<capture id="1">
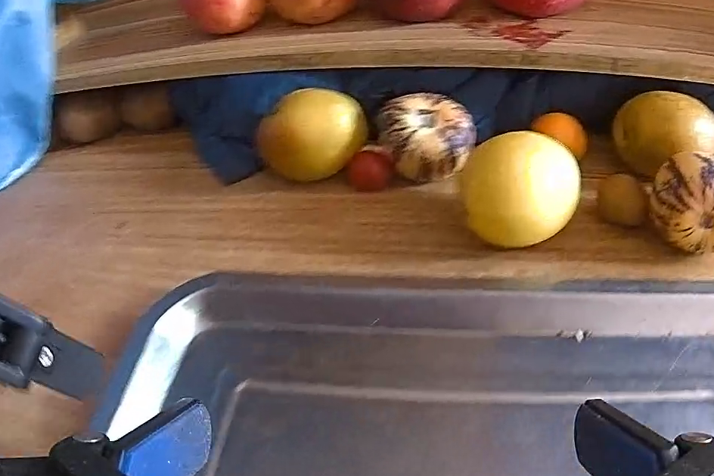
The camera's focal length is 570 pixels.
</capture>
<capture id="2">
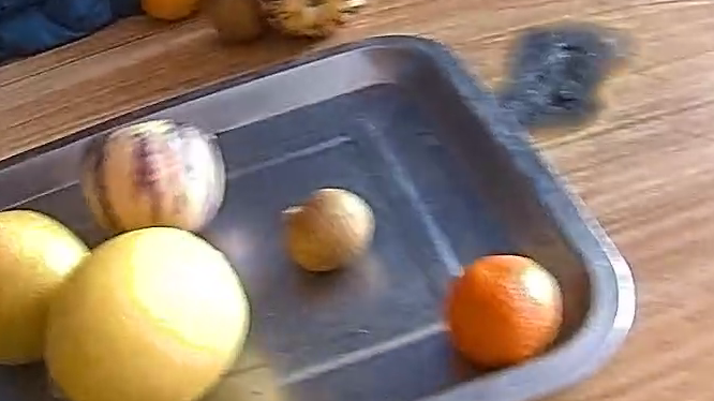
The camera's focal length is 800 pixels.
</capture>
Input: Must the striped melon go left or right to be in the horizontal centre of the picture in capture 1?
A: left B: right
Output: A
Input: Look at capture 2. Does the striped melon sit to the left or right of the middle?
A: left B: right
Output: A
